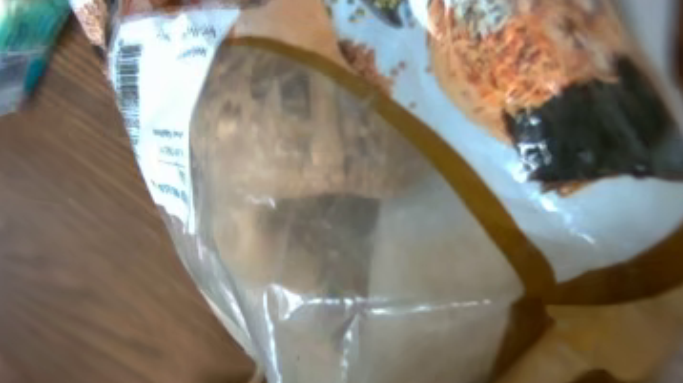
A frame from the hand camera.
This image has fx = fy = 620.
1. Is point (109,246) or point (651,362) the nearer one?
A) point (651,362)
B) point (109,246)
A
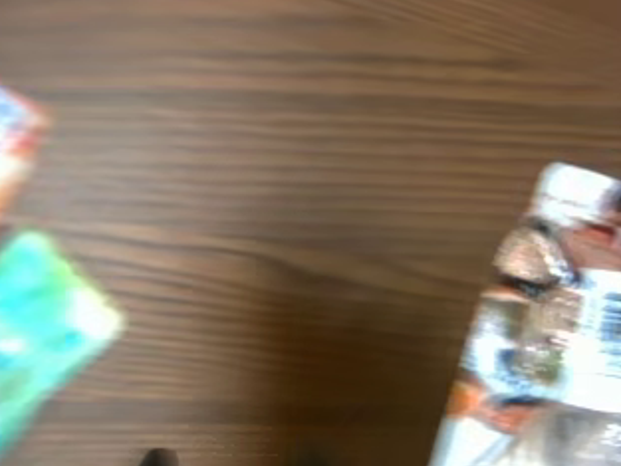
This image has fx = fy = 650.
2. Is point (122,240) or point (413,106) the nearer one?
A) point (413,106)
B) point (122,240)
B
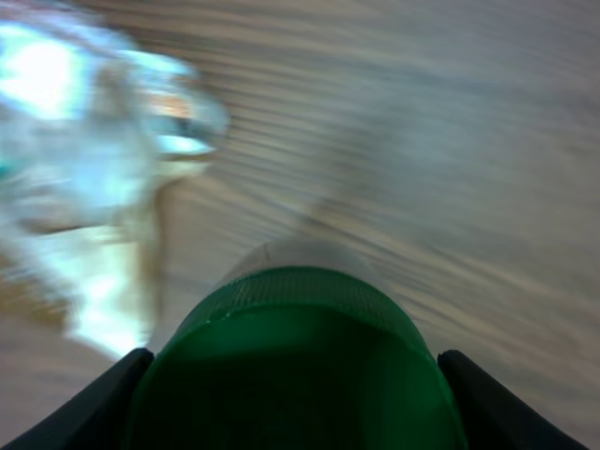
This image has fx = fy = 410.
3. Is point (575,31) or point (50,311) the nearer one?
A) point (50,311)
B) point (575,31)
B
